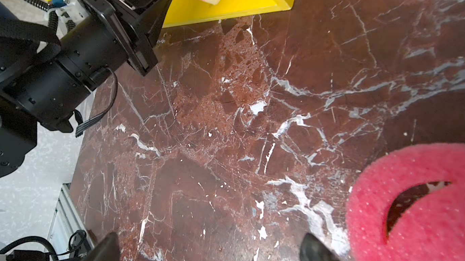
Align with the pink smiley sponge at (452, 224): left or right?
right
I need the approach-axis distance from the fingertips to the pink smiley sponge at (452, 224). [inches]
0.8
